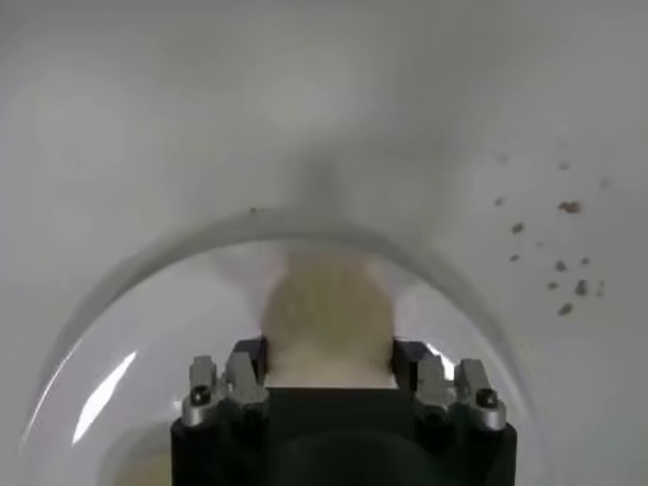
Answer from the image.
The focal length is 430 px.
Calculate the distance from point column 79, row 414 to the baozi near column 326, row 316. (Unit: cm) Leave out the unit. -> 18
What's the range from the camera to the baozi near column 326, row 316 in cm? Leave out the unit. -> 30
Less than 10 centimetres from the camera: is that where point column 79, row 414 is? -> No.
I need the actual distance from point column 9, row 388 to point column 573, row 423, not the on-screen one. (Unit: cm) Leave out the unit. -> 40
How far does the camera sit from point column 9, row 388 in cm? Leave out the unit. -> 29
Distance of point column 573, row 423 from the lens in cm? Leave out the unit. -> 32
